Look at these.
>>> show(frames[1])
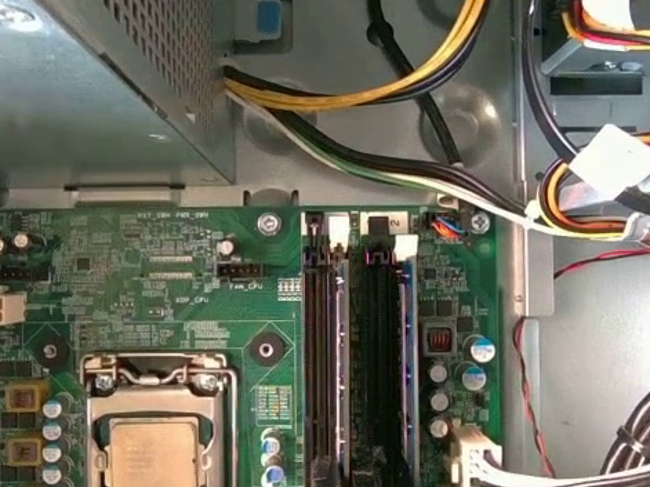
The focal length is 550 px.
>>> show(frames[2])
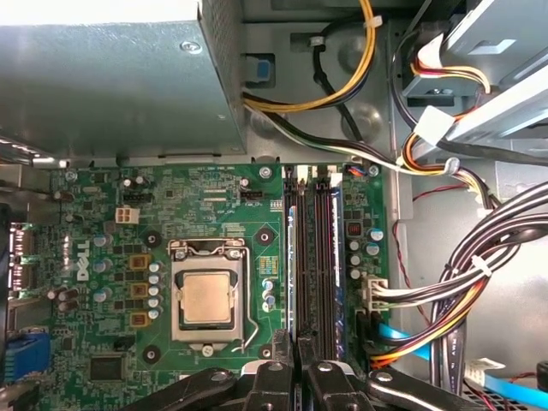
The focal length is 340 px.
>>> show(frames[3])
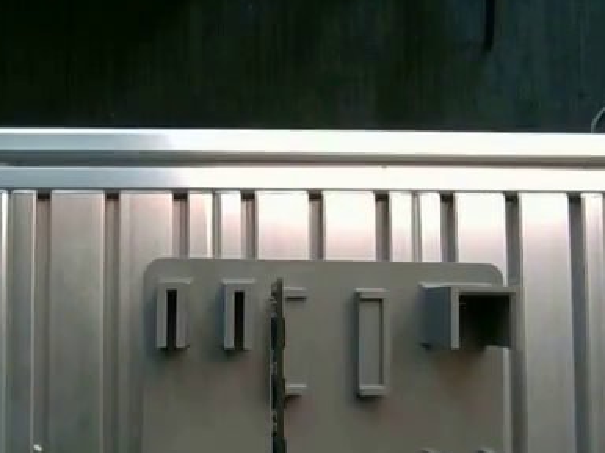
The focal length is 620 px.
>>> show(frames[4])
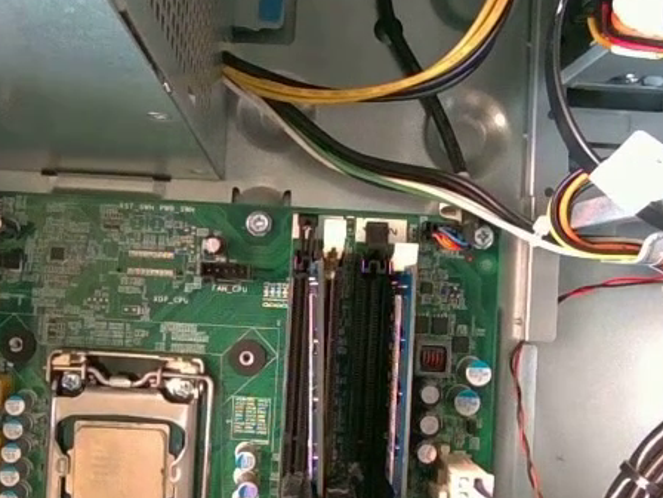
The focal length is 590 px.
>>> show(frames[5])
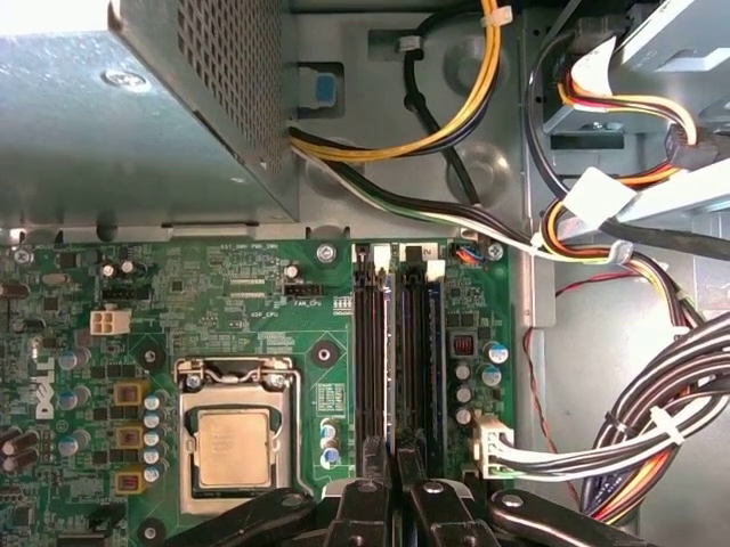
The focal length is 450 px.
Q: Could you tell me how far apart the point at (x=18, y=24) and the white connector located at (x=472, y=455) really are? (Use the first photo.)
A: The 3D distance between the point at (x=18, y=24) and the white connector located at (x=472, y=455) comes to 15.8 centimeters.
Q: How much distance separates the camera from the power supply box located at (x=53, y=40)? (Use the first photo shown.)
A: The camera is separated from the power supply box located at (x=53, y=40) by 6.9 centimeters.
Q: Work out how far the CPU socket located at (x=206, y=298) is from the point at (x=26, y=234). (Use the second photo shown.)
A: The CPU socket located at (x=206, y=298) and the point at (x=26, y=234) sit about 12.8 centimeters from each other.
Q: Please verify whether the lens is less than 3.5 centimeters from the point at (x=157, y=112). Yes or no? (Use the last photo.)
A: no
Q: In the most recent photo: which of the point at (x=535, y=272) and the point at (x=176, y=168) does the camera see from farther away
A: Depth comparison of the point at (x=535, y=272) and the point at (x=176, y=168): the farther is the point at (x=535, y=272).
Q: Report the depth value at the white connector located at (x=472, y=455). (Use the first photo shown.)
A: The depth of the white connector located at (x=472, y=455) is 16.5 centimeters.
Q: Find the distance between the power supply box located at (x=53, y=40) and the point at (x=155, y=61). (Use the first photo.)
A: The segment joining the power supply box located at (x=53, y=40) and the point at (x=155, y=61) has a length of 3.4 centimeters.
